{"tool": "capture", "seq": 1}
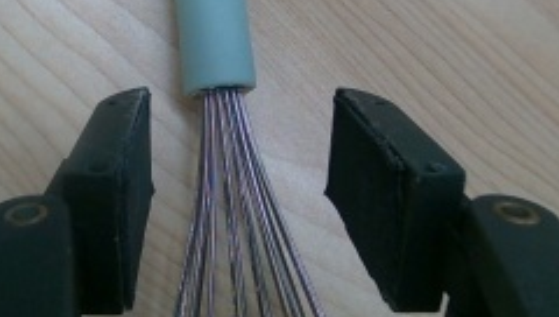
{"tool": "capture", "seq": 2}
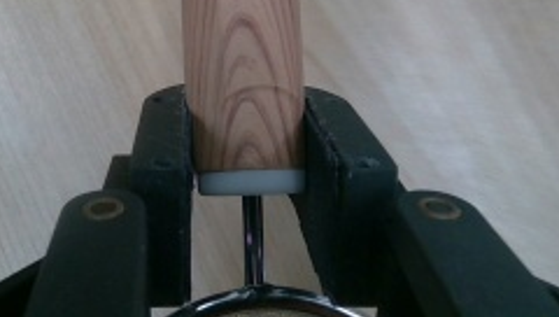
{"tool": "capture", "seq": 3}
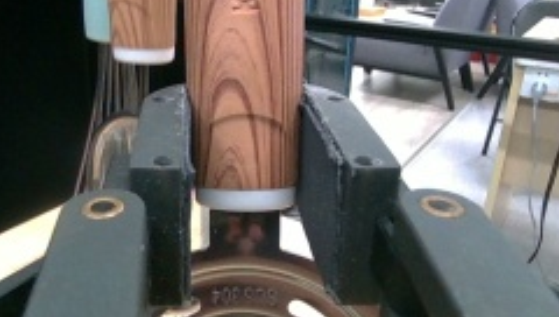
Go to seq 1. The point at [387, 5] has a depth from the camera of 7.5 in.
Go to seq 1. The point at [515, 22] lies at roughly 8.1 in from the camera.
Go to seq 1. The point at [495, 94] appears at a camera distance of 7.9 in.
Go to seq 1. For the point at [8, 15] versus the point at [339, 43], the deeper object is the point at [339, 43].
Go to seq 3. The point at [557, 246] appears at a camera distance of 76.0 in.
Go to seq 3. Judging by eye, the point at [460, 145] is 108.2 in from the camera.
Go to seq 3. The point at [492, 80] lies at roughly 143.2 in from the camera.
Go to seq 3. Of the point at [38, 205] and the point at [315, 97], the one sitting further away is the point at [38, 205].
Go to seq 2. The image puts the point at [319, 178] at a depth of 3.4 in.
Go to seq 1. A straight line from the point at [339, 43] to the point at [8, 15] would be 4.5 in long.
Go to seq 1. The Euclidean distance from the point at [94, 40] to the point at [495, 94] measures 5.8 in.
